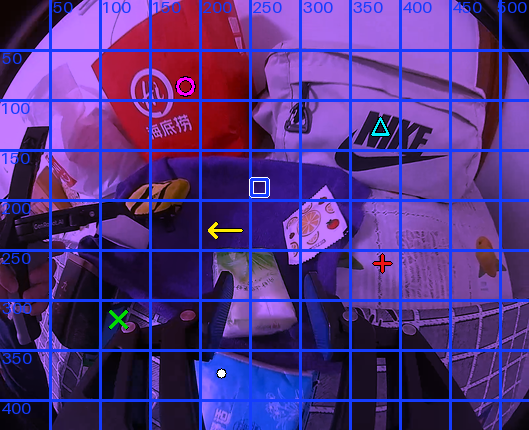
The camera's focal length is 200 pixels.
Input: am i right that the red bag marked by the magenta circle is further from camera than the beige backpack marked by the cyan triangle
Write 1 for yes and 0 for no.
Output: 1
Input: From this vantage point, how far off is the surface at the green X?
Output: The surface at the green X sits about 185 mm away.
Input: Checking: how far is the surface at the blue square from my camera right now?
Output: Maybe 260 mm.
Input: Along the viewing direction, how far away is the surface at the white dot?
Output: Roughly 99 mm from the viewpoint.
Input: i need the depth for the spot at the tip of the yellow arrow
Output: Estimated at 238 mm.
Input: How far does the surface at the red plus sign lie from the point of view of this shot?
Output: Close to 182 mm.
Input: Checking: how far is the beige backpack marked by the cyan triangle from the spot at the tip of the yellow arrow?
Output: Around 230 mm.
